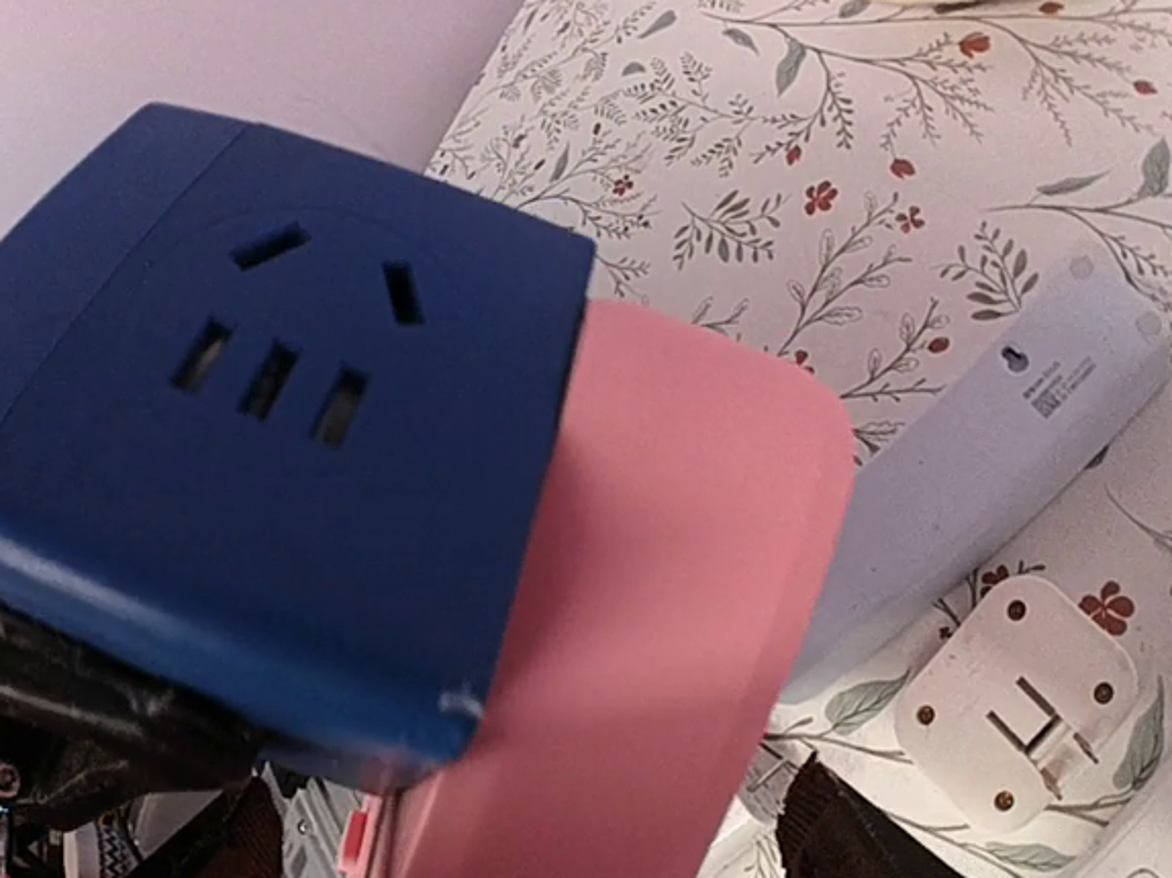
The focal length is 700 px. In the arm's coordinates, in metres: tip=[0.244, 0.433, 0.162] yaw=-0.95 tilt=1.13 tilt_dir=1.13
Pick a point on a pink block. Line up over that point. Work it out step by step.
Pink block: pixel (703, 466)
Going straight down, the gripper lands at: (876, 768)
Offset right in the picture ≈ 0.049 m (as if seen from straight overhead; perspective puts the point's pixel left of the landing spot)
Offset up in the picture ≈ 0.031 m
Picture right, in the arm's axes = (cos(yaw), sin(yaw)) = (cos(-0.95), sin(-0.95)) = (0.582, -0.813)
Picture up, in the arm's axes = (-sin(yaw), cos(yaw)) = (0.813, 0.582)
Move = offset right · picture right + offset up · picture up = 0.049 · (0.582, -0.813) + 0.031 · (0.813, 0.582) = (0.054, -0.022) m
New position = tip + move = (0.244, 0.433) + (0.054, -0.022) = (0.298, 0.411) m
Length of the move = √(0.054² + (-0.022)²) = 0.058 m
Lined up already (within 0.02 m)? 0.058 ≥ 0.02, so no
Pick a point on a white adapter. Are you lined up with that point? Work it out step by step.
White adapter: pixel (1011, 433)
Going straight down, the gripper lands at: (876, 768)
Offset right in the picture ≈ 0.070 m
Offset up in the picture ≈ 0.082 m
Picture right, in the arm's axes = (cos(yaw), sin(yaw)) = (cos(-0.95), sin(-0.95)) = (0.582, -0.813)
Picture up, in the arm's axes = (-sin(yaw), cos(yaw)) = (0.813, 0.582)
Move = offset right · picture right + offset up · picture up = 0.070 · (0.582, -0.813) + 0.082 · (0.813, 0.582) = (0.107, -0.009) m
New position = tip + move = (0.244, 0.433) + (0.107, -0.009) = (0.351, 0.424) m
Length of the move = √(0.107² + (-0.009)²) = 0.107 m
Lined up (within 0.02 m)? 0.107 ≥ 0.02, so no
